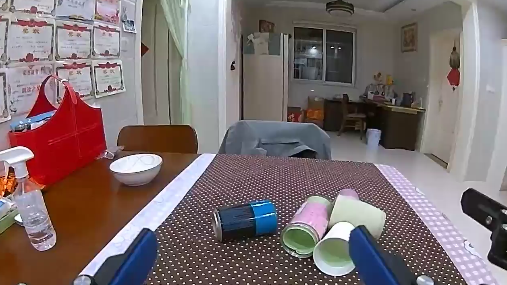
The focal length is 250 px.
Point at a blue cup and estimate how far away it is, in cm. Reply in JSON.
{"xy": [245, 220], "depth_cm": 44.2}
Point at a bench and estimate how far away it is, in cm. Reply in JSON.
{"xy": [96, 190], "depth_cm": 63.6}
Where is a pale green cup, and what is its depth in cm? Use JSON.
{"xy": [356, 214], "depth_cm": 43.6}
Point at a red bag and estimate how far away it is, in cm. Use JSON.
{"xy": [59, 137], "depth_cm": 67.9}
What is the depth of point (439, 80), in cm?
310.7
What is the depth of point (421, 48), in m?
3.349
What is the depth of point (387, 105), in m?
3.707
